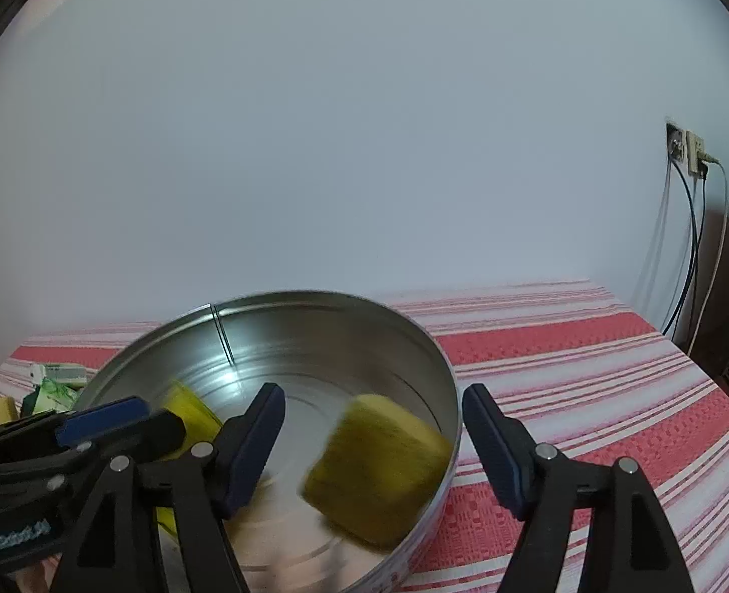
In this image, the depth of pixel (293, 356) is roughly 9.5 inches.
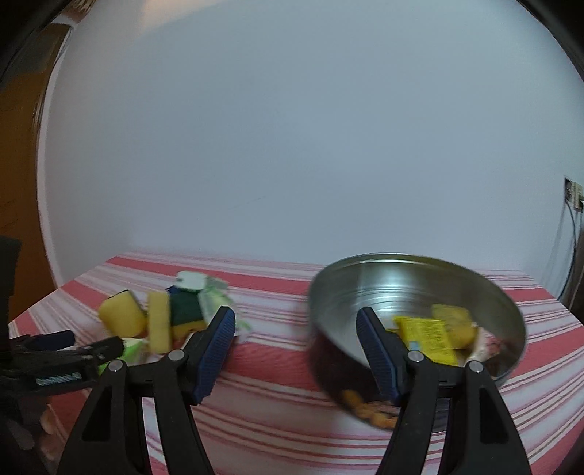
In this image, the depth of pixel (379, 265) is roughly 11.4 inches.
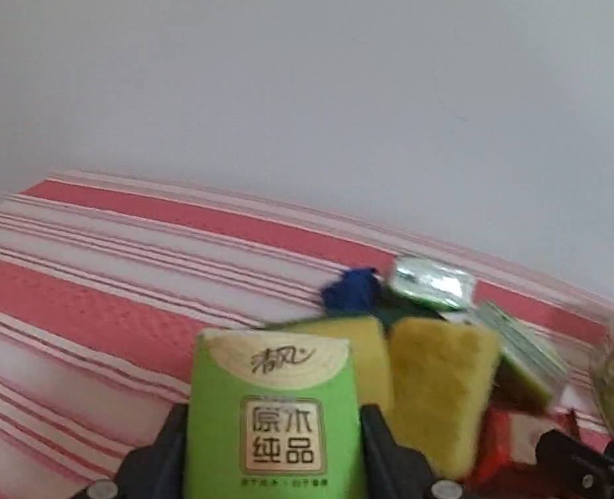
In this image, the depth of pixel (241, 260) is roughly 12.7 inches.
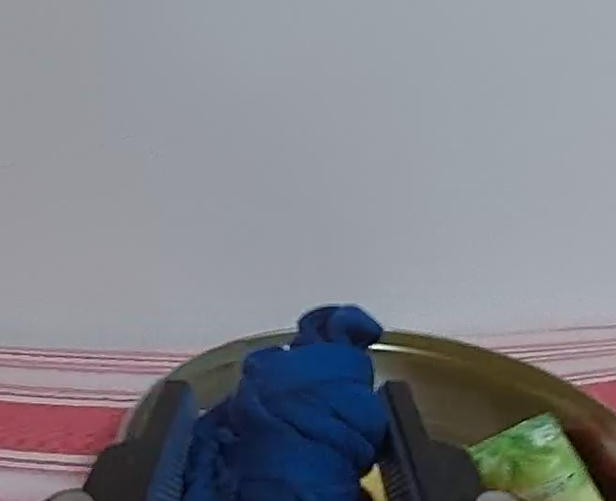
In this image, the depth of pixel (519, 195) is roughly 19.2 inches.
